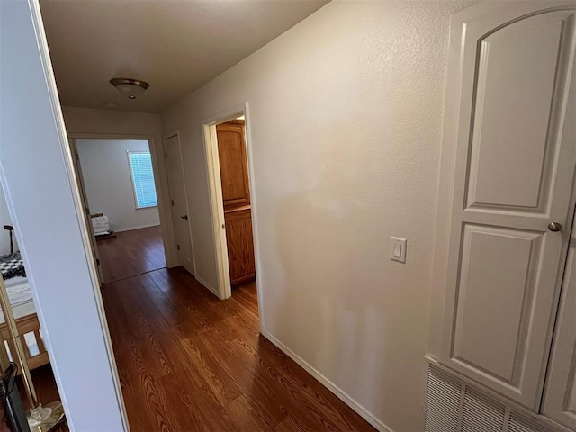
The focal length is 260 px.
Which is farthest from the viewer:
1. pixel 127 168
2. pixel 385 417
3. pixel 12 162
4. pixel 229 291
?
pixel 127 168

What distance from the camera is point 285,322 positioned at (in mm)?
2137

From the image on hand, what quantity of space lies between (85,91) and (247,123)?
1.70m

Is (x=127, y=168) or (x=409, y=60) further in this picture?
(x=127, y=168)

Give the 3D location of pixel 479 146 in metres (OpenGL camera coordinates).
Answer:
(0.67, 0.24, -0.93)

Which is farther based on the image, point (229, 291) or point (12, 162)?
point (229, 291)

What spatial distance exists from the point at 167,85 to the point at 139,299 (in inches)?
95.7

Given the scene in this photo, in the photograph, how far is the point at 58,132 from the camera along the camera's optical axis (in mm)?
613

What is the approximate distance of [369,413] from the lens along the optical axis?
62.1 inches

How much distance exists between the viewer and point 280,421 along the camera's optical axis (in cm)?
161

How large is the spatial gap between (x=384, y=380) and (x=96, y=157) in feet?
24.3

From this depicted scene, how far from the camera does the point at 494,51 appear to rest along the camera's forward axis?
0.86 metres

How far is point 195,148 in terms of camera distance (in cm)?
295

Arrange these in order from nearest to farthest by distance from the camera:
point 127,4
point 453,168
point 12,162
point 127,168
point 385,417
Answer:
point 12,162 → point 453,168 → point 127,4 → point 385,417 → point 127,168

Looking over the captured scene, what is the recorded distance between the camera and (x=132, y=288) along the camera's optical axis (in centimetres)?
350

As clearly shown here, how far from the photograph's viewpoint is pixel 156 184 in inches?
152

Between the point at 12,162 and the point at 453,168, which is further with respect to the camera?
the point at 453,168

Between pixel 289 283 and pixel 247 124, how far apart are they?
4.15ft

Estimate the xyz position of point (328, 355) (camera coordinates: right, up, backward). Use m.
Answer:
(0.27, -0.94, -1.79)

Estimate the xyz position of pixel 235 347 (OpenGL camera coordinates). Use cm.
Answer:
(-45, -113, -227)

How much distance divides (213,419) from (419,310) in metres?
1.41

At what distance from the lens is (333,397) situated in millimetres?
1761

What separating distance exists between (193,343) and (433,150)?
2.36 metres
